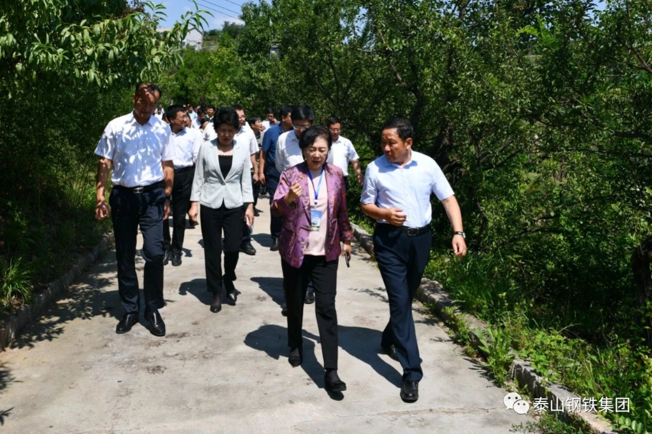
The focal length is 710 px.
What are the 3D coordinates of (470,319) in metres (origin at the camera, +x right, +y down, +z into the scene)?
(1.35, 0.96, 6.64)

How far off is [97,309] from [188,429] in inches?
119

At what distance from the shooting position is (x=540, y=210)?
8555 mm

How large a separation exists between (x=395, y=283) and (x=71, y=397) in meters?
2.46

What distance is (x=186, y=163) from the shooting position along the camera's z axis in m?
9.27

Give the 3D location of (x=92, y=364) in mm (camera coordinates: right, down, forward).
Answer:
(-1853, 1176, 5676)

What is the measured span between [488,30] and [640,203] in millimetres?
3224

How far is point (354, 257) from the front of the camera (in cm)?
999

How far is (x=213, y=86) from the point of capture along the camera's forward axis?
36000mm

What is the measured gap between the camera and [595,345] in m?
7.01

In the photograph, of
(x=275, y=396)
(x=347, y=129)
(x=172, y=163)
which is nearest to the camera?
(x=275, y=396)

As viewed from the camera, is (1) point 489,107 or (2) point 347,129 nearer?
(1) point 489,107

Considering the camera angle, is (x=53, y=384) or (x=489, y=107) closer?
(x=53, y=384)

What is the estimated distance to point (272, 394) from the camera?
17.0 feet

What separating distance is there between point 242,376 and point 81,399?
1.18 meters

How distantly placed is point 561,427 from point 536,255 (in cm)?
476

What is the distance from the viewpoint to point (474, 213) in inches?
423

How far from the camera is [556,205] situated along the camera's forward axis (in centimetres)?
844

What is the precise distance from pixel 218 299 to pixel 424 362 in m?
2.35

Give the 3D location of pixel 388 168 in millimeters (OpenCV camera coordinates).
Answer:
(470, -360, 5355)

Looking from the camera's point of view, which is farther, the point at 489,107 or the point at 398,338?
the point at 489,107

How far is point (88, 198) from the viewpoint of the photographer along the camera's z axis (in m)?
11.3

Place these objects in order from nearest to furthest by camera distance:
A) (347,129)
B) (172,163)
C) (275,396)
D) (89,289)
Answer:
(275,396)
(172,163)
(89,289)
(347,129)
